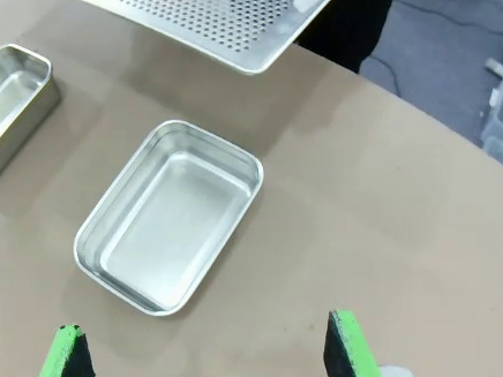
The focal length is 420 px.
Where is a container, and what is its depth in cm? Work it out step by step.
Position in the image: (157, 231)
Edge pixels: (116, 180), (221, 249)
Size in pixels = √((221 − 116)² + (249 − 180)²) = 126 px
Actual size ≈ 13.0 cm
Depth = focal length × actual size / size in pixels = 420 × 13.0 / 126 = 43.3 cm
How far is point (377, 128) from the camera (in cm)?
46.5
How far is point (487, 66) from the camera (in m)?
1.546
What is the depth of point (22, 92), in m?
0.538
